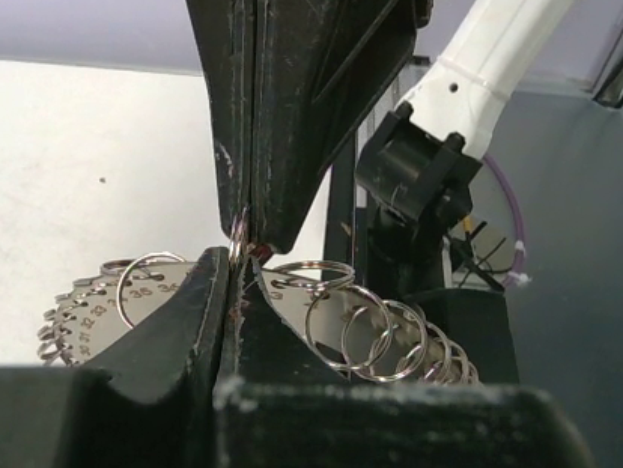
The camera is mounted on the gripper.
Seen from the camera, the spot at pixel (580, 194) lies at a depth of 64 centimetres.
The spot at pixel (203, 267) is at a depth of 13 centimetres.
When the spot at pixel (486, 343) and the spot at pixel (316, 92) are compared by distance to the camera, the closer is the spot at pixel (316, 92).
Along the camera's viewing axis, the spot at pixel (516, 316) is 54 centimetres out.
